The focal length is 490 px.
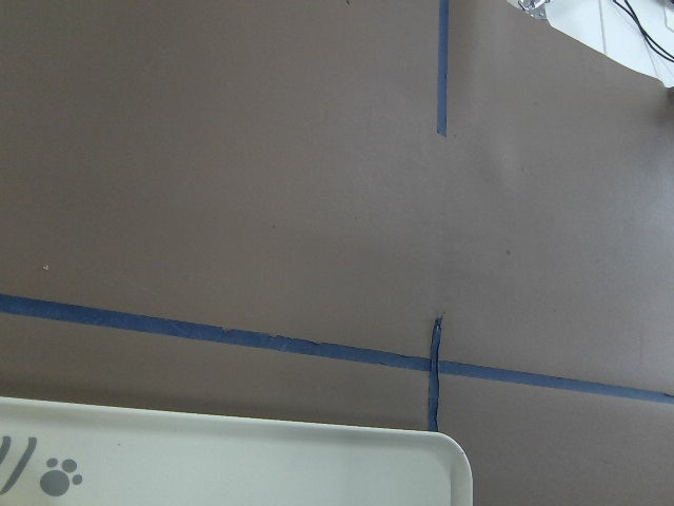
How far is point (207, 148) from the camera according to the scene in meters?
0.342

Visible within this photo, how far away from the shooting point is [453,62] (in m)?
0.471

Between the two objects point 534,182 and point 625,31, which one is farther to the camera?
point 625,31

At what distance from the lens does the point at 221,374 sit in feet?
1.017

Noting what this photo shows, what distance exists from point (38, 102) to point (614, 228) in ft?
1.746

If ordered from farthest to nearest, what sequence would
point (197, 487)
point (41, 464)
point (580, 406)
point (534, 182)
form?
point (534, 182) → point (580, 406) → point (197, 487) → point (41, 464)

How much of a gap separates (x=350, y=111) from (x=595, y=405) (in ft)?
1.130

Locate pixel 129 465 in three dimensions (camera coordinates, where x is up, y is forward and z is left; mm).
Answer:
(-117, 274, 117)

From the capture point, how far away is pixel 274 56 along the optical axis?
0.383m

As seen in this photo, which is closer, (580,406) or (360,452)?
(360,452)

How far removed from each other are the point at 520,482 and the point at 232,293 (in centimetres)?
27.5

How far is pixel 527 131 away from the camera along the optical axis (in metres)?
0.496

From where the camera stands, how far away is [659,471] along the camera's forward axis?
1.526ft

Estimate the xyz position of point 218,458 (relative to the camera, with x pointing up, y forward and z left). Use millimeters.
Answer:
(-122, 295, 72)

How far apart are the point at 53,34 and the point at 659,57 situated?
0.965m

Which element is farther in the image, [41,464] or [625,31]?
[625,31]

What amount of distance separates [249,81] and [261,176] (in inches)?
2.97

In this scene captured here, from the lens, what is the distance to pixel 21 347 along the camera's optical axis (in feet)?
0.875

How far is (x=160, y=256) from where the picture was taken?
1.019 feet

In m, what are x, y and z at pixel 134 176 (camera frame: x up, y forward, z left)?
(0.051, 0.315, 0.131)

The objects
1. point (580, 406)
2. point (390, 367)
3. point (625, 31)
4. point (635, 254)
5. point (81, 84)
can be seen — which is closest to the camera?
point (81, 84)

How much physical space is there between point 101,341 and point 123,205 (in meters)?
0.085

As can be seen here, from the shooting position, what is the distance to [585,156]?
1.733 feet
